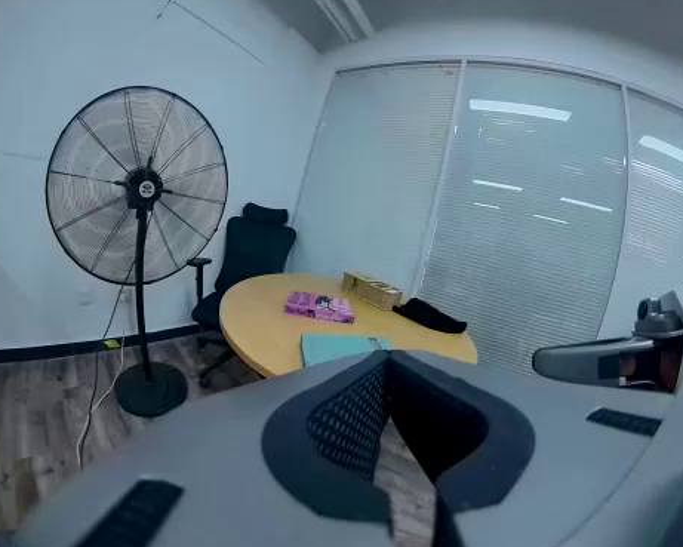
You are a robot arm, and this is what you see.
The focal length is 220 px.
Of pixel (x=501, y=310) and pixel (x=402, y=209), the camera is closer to pixel (x=501, y=310).
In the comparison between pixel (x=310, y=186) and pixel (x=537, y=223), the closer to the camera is pixel (x=537, y=223).
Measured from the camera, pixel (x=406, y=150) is 121.7 cm away.
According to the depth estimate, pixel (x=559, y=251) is 79.4 cm from the camera.
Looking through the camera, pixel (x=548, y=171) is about 77.5 cm away.
